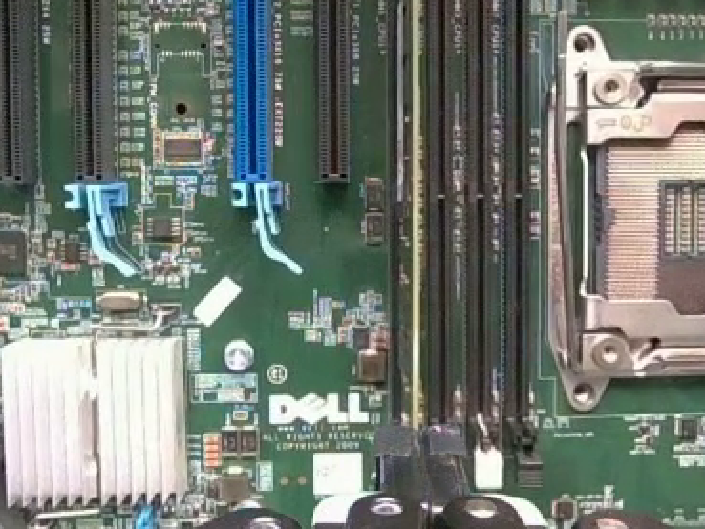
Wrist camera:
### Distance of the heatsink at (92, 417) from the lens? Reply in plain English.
Depth: 7.8 in.

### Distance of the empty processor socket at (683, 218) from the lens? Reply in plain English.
7.9 in or so.

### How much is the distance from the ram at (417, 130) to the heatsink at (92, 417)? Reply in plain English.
Roughly 4.4 in.

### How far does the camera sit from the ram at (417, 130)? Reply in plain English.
Estimated at 7.7 in.

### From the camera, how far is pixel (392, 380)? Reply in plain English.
Its depth is about 8.0 in.

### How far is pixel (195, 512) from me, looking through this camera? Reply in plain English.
The camera is 8.2 in from pixel (195, 512).

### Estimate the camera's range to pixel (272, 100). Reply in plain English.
7.7 in.

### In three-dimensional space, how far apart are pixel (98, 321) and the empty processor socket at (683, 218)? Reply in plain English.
6.3 in

